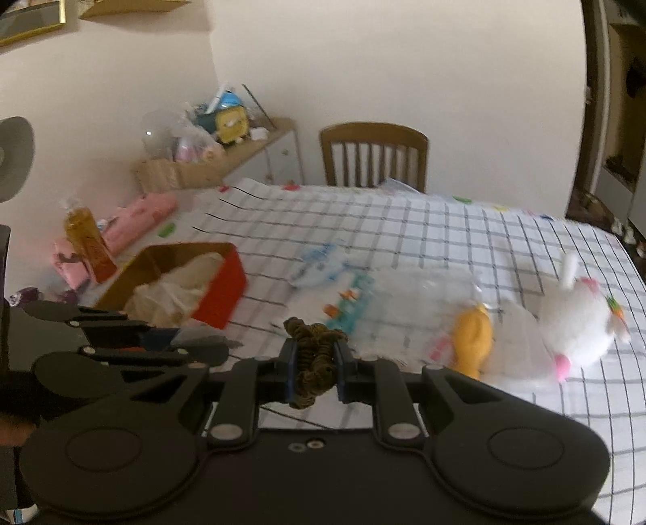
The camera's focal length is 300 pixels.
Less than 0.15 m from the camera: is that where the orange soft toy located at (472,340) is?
nope
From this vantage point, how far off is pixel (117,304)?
around 0.376 m
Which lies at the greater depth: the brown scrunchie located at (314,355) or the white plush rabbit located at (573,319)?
the white plush rabbit
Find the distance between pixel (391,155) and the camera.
around 1.079 m
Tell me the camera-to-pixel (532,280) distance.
around 0.356 m
